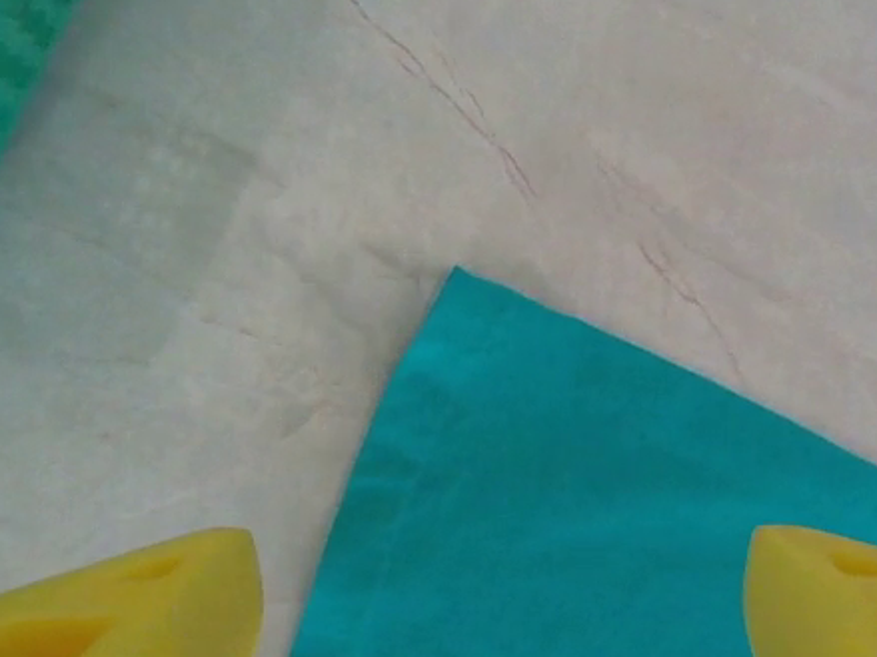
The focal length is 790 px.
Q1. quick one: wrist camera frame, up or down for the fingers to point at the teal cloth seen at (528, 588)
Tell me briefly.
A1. That's a move down.

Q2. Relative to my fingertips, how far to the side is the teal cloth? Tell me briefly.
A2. Roughly 8 millimetres right for the teal cloth.

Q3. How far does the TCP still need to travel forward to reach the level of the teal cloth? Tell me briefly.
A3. About 81 millimetres, forward only.

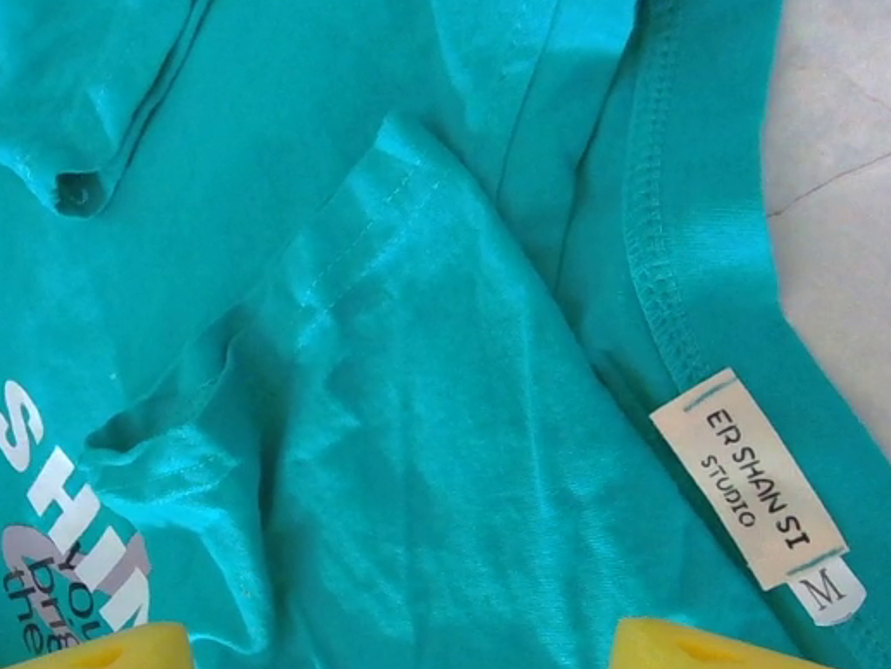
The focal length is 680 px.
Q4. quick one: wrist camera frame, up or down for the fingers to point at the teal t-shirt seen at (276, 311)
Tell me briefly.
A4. That's a move up.

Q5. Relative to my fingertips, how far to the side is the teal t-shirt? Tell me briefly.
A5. Roughly 30 millimetres left for the teal t-shirt.

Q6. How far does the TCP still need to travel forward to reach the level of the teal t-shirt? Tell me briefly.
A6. About 95 millimetres, forward only.

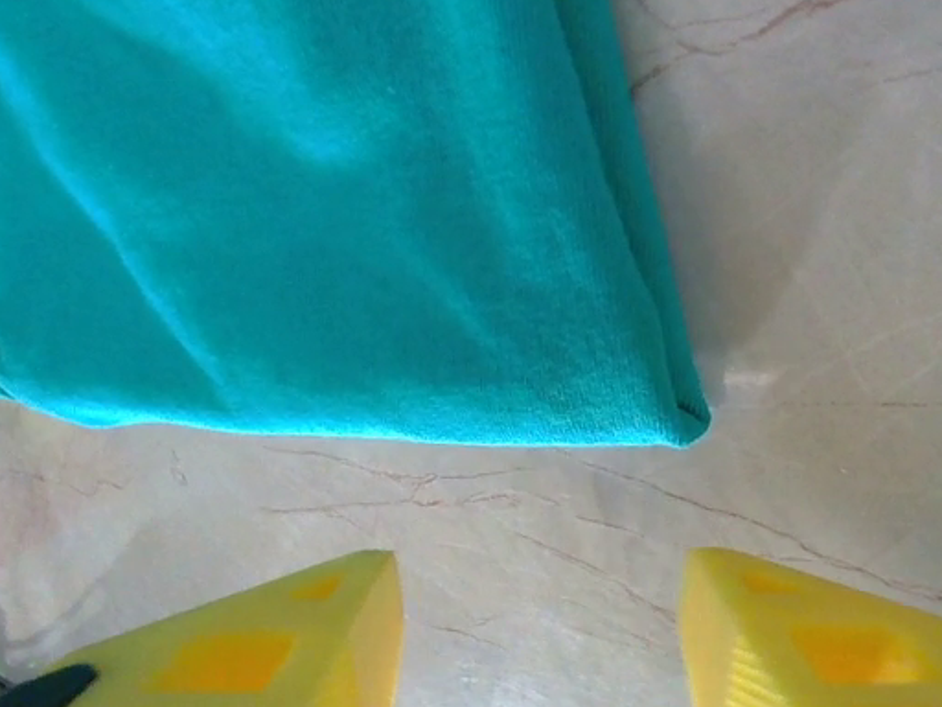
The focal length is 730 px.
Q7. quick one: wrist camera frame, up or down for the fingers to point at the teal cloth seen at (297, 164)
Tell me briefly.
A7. That's a move up.

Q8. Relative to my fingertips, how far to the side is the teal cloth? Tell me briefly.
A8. Roughly 37 millimetres left for the teal cloth.

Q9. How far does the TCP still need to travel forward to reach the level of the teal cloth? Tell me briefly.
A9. About 42 millimetres, forward only.

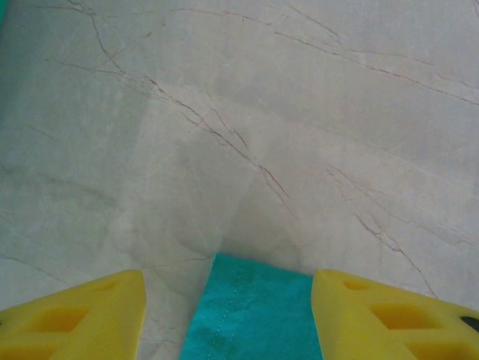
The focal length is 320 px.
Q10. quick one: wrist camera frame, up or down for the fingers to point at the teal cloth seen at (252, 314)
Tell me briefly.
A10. That's a move down.

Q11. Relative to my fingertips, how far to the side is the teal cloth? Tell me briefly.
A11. Roughly 10 millimetres right for the teal cloth.

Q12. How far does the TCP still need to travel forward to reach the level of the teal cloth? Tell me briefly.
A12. About 21 millimetres, forward only.

